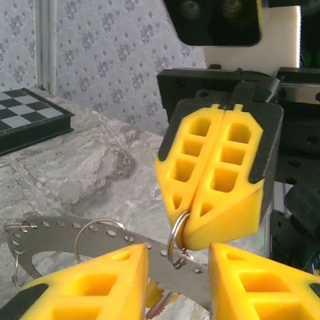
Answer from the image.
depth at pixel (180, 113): 5 inches.
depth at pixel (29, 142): 22 inches.
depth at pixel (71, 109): 29 inches.
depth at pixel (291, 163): 6 inches.
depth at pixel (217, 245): 3 inches.
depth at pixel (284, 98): 5 inches.
